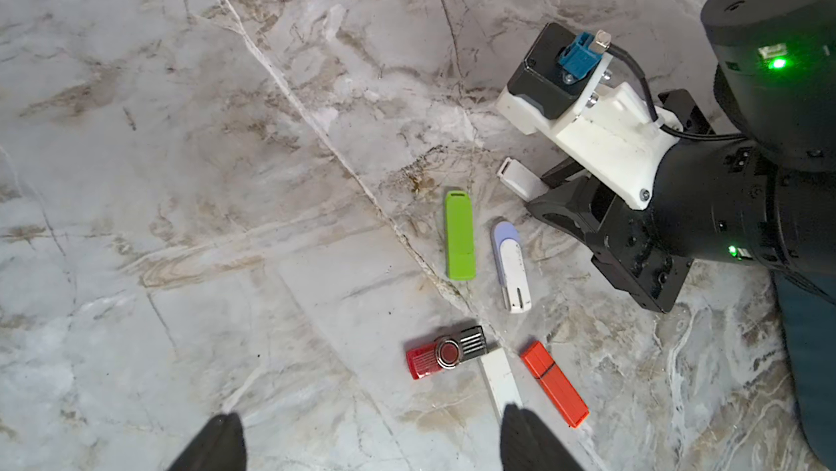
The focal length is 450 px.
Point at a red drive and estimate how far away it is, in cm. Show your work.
Position in the image: (464, 345)
Edges: (408, 365), (485, 339)
Size in the image = √((485 - 408)² + (365 - 339)²) = 81 px
Physical size ≈ 5.4 cm
Depth = focal length · physical size / size in the image = 450 · 5.4 / 81 = 30.0 cm
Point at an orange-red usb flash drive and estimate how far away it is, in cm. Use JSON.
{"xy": [536, 356], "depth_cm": 30.4}
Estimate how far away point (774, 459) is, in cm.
32.3
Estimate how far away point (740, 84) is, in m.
0.155
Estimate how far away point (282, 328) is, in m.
0.290
